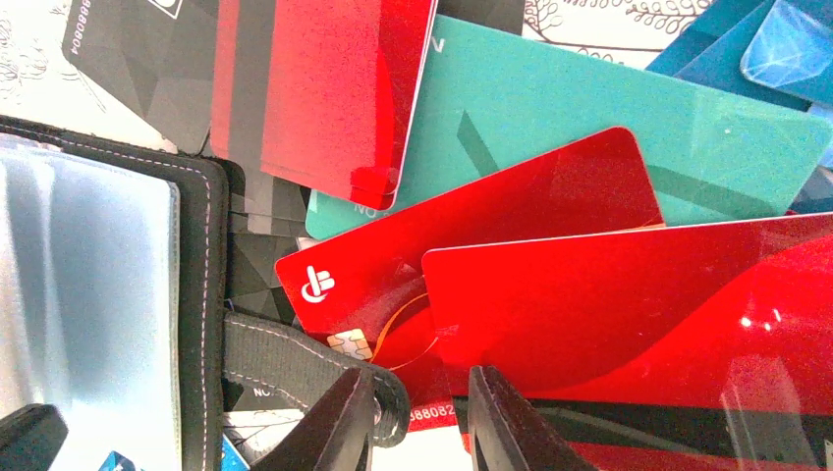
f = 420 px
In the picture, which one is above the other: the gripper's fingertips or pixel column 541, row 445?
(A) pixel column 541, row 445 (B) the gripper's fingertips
B
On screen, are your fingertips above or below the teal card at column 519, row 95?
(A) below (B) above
A
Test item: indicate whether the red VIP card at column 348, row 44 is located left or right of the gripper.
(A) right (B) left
B
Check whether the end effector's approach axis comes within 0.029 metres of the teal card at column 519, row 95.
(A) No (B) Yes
A
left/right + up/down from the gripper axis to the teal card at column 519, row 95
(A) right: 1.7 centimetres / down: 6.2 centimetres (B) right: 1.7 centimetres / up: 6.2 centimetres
B
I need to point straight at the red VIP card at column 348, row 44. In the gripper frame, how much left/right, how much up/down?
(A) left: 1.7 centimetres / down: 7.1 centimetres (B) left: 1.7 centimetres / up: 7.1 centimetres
B
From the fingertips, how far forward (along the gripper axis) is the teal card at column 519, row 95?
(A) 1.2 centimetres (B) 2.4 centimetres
A
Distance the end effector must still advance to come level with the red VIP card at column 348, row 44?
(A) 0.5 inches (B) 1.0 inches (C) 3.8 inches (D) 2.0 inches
B
